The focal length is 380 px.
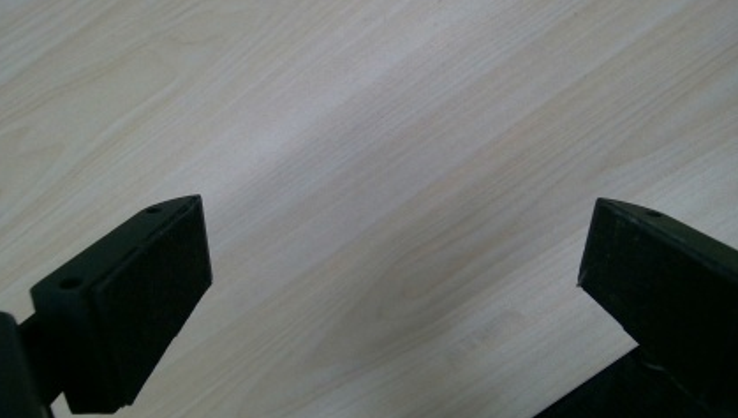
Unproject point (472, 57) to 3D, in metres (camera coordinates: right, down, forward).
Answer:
(0.052, -0.076, 0.190)

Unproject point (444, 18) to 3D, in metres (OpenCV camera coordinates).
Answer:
(0.039, -0.097, 0.194)

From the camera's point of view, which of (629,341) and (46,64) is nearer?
(629,341)

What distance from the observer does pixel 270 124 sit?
7.72 inches

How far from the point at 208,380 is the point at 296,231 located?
8.4 cm

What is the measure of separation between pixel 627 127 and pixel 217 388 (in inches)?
9.16

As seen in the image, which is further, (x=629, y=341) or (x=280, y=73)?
(x=280, y=73)

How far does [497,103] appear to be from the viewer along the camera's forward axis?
0.611 feet

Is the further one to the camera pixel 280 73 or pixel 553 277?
pixel 280 73

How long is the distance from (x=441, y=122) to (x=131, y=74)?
6.72 inches

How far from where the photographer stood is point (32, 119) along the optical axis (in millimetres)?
210

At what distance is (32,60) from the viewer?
21.5 cm

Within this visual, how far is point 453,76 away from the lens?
0.190m

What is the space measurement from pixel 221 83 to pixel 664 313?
0.206m

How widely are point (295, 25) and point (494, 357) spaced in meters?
0.193

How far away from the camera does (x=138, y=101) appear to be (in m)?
0.205

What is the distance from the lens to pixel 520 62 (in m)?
0.188

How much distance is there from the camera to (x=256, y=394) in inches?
7.15

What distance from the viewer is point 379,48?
0.196 meters

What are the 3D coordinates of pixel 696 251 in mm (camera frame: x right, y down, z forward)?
(58, 7, 67)

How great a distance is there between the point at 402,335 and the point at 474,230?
0.060m
